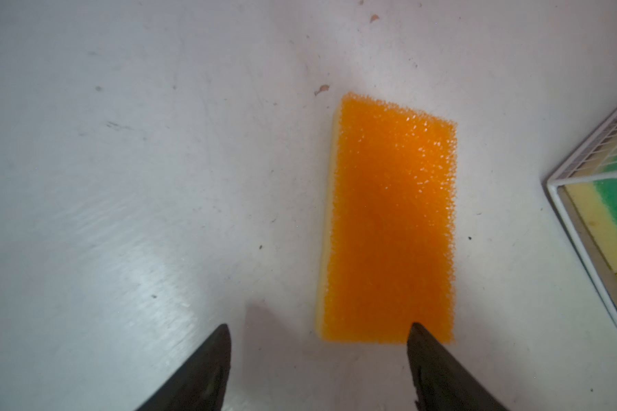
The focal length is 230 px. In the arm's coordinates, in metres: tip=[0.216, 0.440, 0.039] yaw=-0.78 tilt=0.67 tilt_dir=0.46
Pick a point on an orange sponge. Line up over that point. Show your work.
Orange sponge: at (412, 270)
Going straight down, the gripper lands at: (308, 319)
Offset right in the picture ≈ 0.058 m
Offset up in the picture ≈ 0.022 m
Picture right, in the arm's axes = (cos(yaw), sin(yaw)) = (cos(-0.78), sin(-0.78)) = (0.711, -0.703)
Picture up, in the arm's axes = (-sin(yaw), cos(yaw)) = (0.703, 0.711)
Move = offset right × picture right + offset up × picture up = 0.058 × (0.711, -0.703) + 0.022 × (0.703, 0.711) = (0.057, -0.025) m
Target = tip + move = (0.216, 0.440) + (0.057, -0.025) = (0.273, 0.415) m
Length of the move = √(0.057² + (-0.025)²) = 0.062 m
Lined up before the move (within 0.02 m)? 0.062 ≥ 0.02, so no
